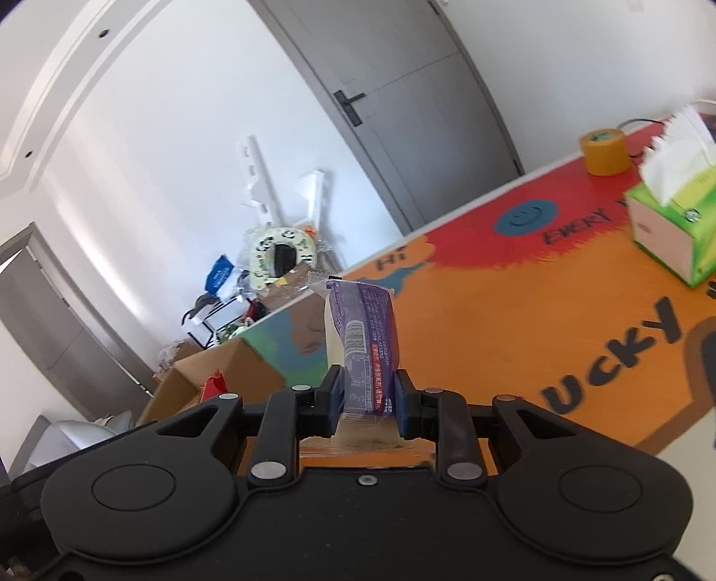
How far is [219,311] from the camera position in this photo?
7.608 feet

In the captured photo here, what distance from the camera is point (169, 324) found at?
7.850 ft

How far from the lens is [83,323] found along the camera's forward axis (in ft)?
6.767

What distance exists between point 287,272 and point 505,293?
1.616 m

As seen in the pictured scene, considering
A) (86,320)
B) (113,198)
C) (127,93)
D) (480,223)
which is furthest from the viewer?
(86,320)

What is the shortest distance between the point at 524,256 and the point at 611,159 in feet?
0.742

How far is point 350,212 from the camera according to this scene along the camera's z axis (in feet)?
6.411

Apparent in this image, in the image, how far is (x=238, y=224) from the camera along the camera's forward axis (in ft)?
6.475

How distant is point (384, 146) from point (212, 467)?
1.916 metres

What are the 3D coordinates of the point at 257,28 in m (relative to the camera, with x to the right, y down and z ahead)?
(-0.618, -1.502, 1.359)

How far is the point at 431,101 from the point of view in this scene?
1620mm

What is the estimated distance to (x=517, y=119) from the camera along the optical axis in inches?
57.21

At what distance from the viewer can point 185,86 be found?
149.8 centimetres

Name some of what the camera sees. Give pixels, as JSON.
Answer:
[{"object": "long purple-and-clear plastic snack packet", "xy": [364, 340]}]

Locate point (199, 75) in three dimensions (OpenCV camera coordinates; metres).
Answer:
(-0.988, -1.298, 1.474)

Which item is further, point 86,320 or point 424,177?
point 86,320

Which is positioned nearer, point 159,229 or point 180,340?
point 159,229

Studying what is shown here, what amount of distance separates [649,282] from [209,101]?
2116 millimetres
